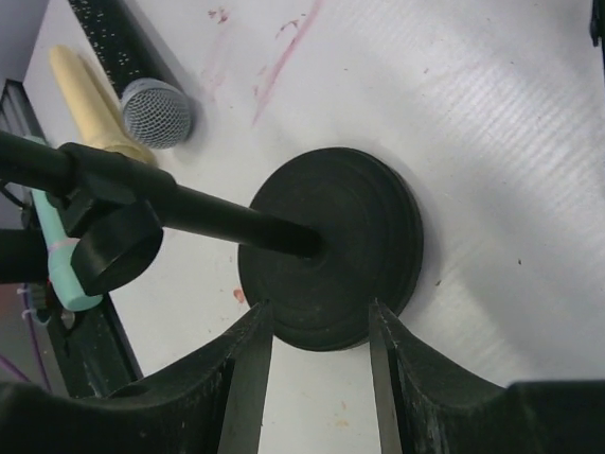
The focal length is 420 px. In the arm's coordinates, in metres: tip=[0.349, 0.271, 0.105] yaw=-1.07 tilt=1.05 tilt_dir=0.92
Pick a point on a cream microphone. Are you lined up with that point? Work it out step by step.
Cream microphone: at (100, 129)
Spot straight below the gripper: (423, 298)
Error right in the image ≈ -0.284 m
Error up in the image ≈ 0.143 m
Image right, in the arm's axes = (cos(yaw), sin(yaw)) = (cos(-1.07), sin(-1.07)) = (0.480, -0.877)
Image up, in the arm's axes = (-sin(yaw), cos(yaw)) = (0.877, 0.480)
Move = error right × image right + error up × image up = -0.284 × (0.480, -0.877) + 0.143 × (0.877, 0.480) = (-0.011, 0.318) m
Target = tip + move = (0.349, 0.271) + (-0.011, 0.318) = (0.338, 0.589) m
Length of the move = √((-0.011)² + 0.318²) = 0.318 m
Lined up (within 0.02 m)? 0.318 ≥ 0.02, so no
